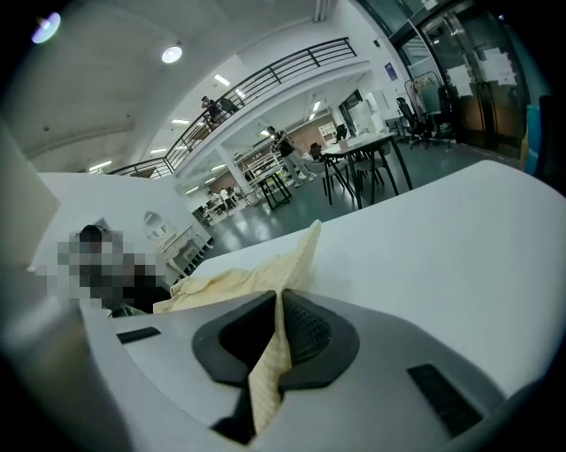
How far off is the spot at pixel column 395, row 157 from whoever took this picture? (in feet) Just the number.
7.3
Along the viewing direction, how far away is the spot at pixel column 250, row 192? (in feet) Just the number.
14.7
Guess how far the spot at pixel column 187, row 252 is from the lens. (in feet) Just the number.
8.3
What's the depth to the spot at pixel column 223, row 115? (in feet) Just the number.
11.9
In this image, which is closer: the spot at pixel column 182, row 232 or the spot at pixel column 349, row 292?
spot at pixel column 349, row 292
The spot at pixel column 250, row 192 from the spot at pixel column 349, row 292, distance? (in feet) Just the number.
15.1
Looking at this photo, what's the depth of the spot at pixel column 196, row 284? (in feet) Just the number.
1.0
